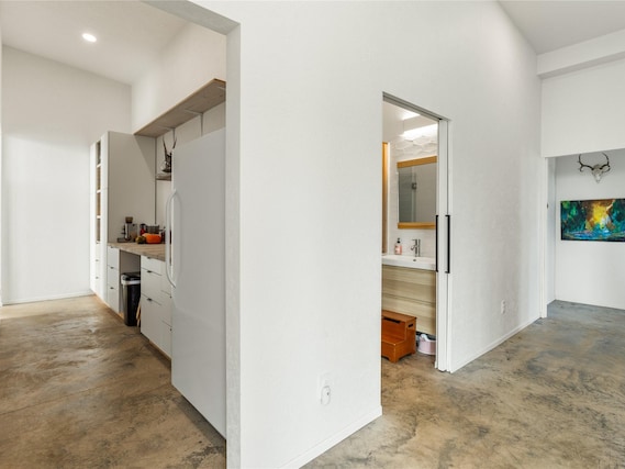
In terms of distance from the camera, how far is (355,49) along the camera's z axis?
197 cm

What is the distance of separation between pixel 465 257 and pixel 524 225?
1.54 meters

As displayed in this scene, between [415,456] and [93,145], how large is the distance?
5625mm

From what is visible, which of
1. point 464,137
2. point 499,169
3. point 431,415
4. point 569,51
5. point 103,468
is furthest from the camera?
point 569,51

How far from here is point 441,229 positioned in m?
2.80

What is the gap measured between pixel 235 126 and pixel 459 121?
2103mm

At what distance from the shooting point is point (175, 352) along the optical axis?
7.65ft

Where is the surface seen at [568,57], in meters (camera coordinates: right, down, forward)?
(2.91, -2.02, 4.06)

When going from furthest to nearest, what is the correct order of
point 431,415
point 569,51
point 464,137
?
1. point 569,51
2. point 464,137
3. point 431,415

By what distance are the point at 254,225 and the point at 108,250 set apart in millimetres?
3817

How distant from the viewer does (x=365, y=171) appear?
2.05 m

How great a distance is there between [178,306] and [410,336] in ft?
6.70

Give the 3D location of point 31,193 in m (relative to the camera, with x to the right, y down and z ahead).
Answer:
(-4.05, -0.58, 4.79)

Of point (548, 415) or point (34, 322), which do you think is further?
point (34, 322)

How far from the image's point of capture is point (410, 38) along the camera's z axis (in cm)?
235

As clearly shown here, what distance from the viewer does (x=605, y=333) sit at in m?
3.88

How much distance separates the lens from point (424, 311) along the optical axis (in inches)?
130

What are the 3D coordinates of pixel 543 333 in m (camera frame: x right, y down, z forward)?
(2.49, 1.07, 3.84)

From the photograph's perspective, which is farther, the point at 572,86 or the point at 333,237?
the point at 572,86

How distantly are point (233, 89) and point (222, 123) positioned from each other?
2074mm

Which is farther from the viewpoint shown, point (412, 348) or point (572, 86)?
point (572, 86)

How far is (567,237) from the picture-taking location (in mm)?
5189

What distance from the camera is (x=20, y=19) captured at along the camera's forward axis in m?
3.81
